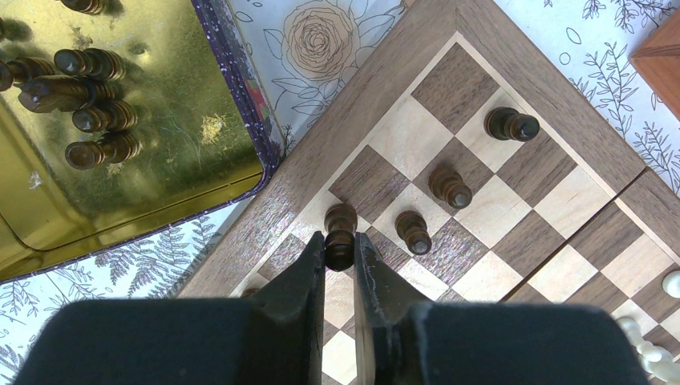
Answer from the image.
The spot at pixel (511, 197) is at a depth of 18 cm.
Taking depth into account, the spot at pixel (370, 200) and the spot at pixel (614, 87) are 15 cm apart.
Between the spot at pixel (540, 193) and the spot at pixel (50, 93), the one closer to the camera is the spot at pixel (50, 93).
